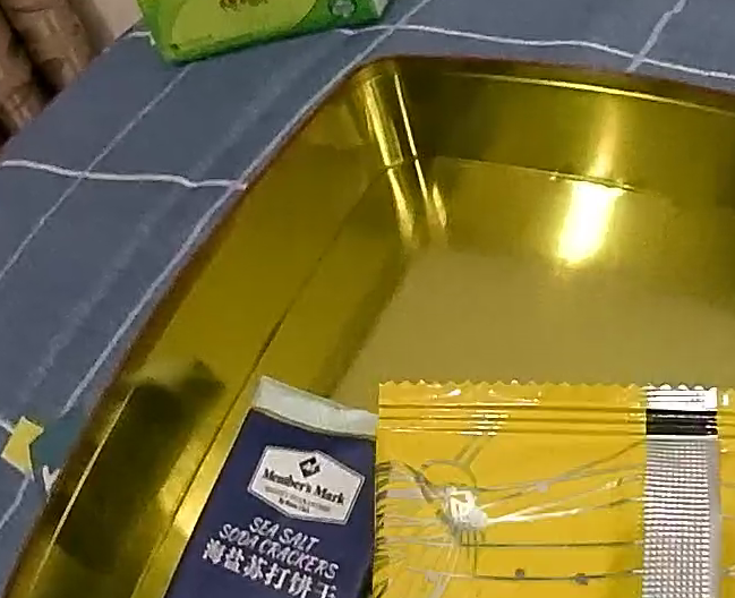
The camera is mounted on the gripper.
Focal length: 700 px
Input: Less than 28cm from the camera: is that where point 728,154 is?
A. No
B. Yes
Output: B
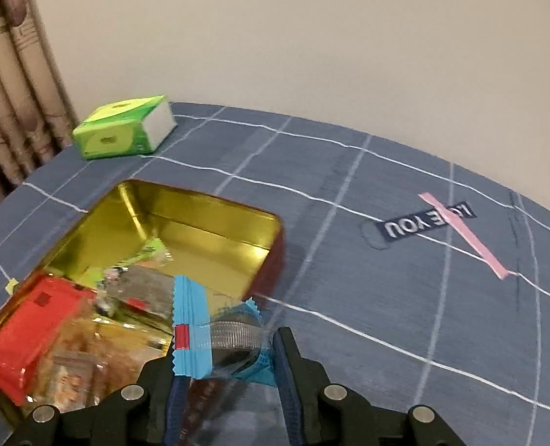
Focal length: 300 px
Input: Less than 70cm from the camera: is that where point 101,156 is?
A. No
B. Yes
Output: B
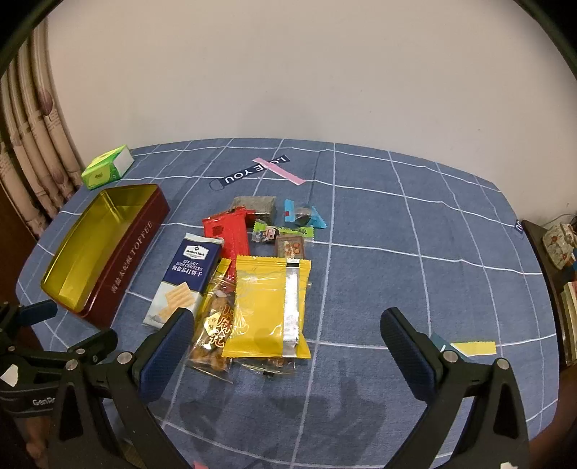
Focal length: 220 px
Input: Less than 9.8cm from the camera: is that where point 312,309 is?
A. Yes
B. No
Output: B
